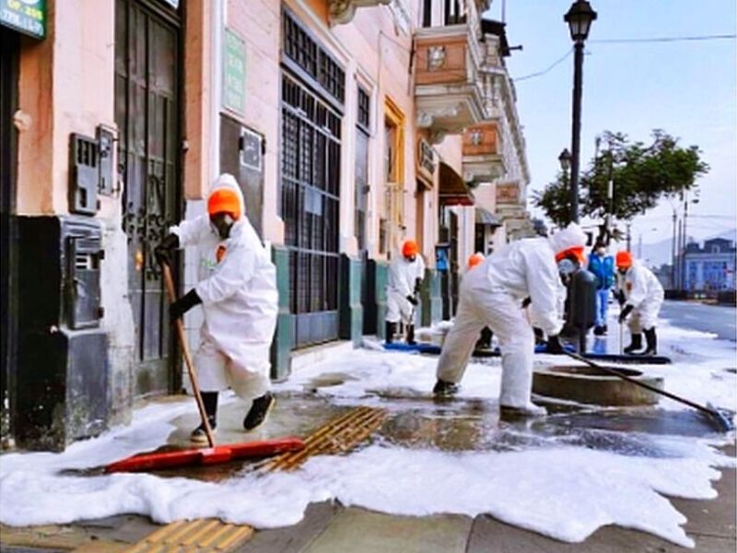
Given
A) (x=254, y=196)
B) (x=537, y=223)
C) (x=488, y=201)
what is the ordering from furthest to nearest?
(x=537, y=223) → (x=488, y=201) → (x=254, y=196)

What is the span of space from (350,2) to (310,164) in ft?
7.09

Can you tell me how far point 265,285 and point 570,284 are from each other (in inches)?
269

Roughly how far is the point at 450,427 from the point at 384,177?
26.5 feet

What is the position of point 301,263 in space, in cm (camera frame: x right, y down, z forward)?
(-81, -16, 908)

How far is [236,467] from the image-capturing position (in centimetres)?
411

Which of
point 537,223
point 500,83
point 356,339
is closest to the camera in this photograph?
point 356,339

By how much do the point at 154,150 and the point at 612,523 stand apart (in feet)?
14.4

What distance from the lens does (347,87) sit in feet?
34.8

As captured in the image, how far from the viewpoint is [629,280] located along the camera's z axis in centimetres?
1152

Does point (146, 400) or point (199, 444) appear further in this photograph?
point (146, 400)

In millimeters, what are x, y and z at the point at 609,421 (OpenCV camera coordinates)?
(1880, 1132, 5859)

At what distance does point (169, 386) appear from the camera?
20.4 ft

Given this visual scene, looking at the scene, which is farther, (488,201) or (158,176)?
(488,201)

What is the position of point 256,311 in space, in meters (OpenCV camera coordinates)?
(-0.73, 0.22, 4.88)

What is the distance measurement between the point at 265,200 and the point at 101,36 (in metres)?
2.83

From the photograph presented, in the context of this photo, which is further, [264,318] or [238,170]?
[238,170]

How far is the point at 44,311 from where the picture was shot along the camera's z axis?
433 cm

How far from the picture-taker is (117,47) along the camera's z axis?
5.46m

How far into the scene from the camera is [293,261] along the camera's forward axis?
8.76 m

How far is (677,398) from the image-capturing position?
6152 millimetres

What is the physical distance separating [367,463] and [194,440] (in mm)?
1139

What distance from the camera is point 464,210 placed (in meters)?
24.2
